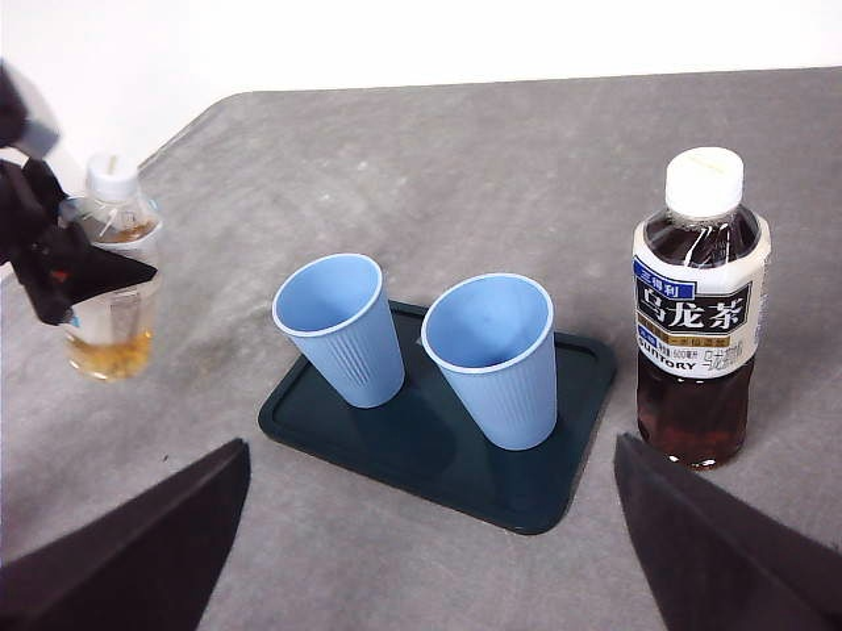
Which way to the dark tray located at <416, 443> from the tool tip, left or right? It's left for the dark tray located at <416, 443>.
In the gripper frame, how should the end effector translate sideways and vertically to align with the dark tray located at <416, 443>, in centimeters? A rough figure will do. The in-plane displacement from the gripper axis to the dark tray located at <416, 443> amounts to 1 cm to the left and 18 cm down.
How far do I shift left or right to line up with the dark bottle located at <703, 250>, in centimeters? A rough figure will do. Looks like 12 cm to the right.
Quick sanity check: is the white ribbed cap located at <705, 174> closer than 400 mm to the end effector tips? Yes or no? yes
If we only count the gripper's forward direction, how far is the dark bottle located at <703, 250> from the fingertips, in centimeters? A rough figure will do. Estimated 15 cm.
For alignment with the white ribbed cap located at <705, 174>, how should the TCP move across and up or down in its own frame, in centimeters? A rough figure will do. Go 12 cm to the right and 4 cm up.
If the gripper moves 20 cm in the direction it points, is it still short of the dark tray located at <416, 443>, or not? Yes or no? yes
